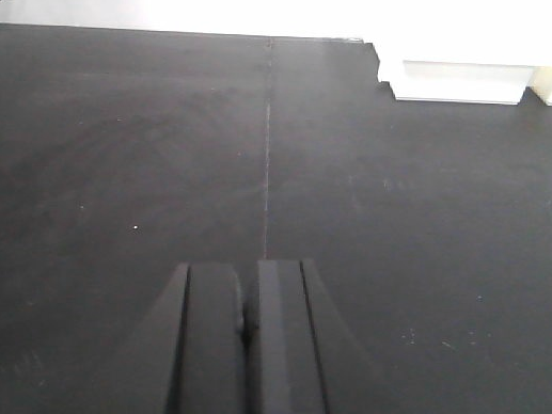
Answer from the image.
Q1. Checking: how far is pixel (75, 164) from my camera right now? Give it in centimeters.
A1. 43.0 cm

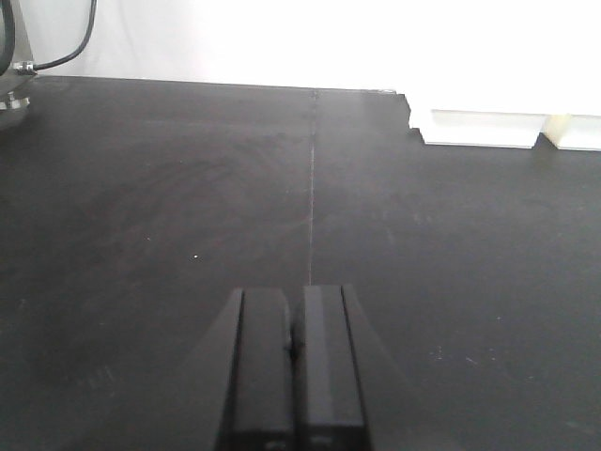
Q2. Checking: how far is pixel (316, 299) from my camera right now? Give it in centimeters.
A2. 10.3 cm

